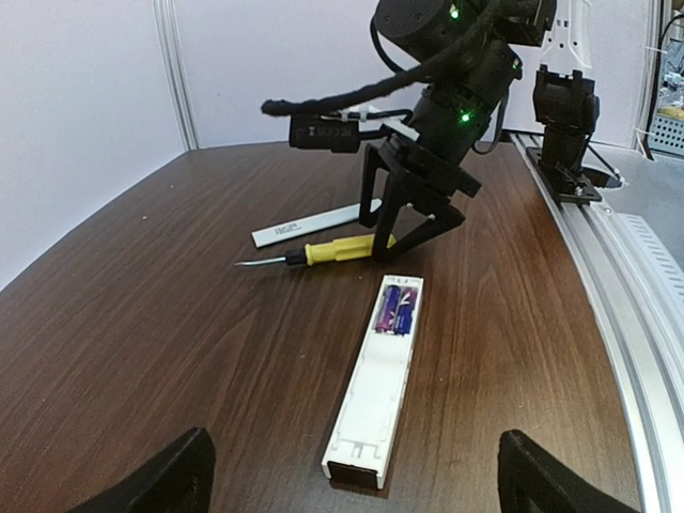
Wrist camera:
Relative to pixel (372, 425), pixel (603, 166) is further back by 0.302 metres.
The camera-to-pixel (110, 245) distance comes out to 0.407 metres.
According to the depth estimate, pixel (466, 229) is 0.355 metres from the camera.
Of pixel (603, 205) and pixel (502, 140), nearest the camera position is pixel (603, 205).
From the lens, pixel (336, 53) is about 0.628 metres away.
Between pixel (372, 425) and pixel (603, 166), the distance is 0.553 metres.
